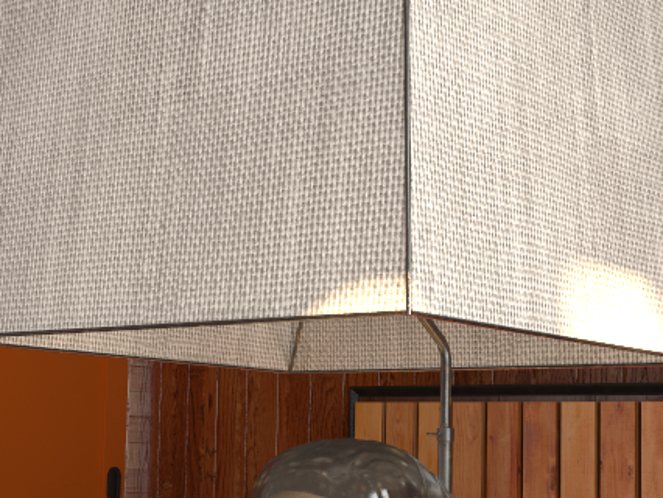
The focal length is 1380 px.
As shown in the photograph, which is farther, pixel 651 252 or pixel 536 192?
pixel 651 252

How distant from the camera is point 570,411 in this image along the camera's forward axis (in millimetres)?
3073

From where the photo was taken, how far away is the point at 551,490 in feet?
10.1

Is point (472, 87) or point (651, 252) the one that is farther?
point (651, 252)

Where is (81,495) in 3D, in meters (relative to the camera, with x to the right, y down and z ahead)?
(-0.76, 0.75, 4.11)

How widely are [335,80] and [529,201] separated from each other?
115 mm

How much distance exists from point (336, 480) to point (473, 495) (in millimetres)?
2516

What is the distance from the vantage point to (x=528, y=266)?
25.4 inches

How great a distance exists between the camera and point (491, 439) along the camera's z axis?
3.18 meters

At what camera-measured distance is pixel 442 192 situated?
0.59m

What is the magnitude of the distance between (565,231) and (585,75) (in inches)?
3.7

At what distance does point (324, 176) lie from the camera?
0.60 metres

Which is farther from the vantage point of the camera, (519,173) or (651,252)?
(651,252)

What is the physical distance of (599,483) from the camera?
3.04 m

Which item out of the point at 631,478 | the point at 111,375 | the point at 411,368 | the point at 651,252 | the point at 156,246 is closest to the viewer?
the point at 156,246

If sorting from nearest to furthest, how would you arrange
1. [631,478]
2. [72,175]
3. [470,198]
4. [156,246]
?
[470,198], [156,246], [72,175], [631,478]

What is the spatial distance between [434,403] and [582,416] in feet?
1.26

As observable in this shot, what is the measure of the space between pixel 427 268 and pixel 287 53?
0.41 ft

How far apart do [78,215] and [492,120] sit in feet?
0.70

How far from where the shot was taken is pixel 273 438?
3.98m

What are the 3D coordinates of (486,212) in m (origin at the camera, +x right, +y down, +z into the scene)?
(0.07, -0.02, 0.62)

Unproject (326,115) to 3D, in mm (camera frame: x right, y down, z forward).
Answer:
(-3, -58, 608)

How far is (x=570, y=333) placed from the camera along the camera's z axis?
0.67 m
